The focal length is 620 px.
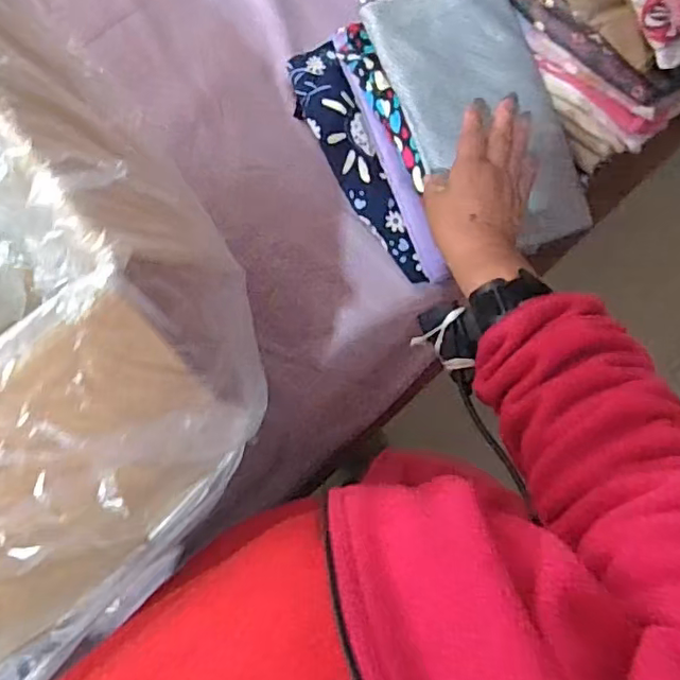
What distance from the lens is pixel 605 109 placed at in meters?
0.657

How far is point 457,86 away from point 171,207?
38.7 cm

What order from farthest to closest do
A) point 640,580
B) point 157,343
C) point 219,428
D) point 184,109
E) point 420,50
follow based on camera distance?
point 184,109
point 420,50
point 219,428
point 157,343
point 640,580

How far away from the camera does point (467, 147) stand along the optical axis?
1.806ft

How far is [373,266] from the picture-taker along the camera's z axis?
2.266ft

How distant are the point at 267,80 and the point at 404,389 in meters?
0.400

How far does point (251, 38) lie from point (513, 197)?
15.75 inches

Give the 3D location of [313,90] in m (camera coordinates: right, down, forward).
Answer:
(-0.032, -0.294, 0.695)

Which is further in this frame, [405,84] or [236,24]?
[236,24]

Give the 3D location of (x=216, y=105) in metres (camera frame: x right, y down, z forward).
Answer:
(-0.150, -0.287, 0.714)

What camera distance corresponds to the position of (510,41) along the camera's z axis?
0.631 m

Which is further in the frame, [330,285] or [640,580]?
[330,285]

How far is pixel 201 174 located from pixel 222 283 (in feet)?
1.026

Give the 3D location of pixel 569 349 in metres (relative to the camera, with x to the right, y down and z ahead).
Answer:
(0.148, 0.002, 0.429)

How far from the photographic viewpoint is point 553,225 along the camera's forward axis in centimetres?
67.5

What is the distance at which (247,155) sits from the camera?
70.3cm

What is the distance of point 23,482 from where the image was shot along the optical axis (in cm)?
32.9

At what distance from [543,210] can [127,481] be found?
1.624 feet

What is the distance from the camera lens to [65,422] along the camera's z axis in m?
0.322

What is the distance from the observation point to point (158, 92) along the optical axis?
2.309ft

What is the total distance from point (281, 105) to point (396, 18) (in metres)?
0.167

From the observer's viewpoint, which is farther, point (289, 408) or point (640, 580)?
point (289, 408)

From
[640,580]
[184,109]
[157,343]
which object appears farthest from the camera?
[184,109]
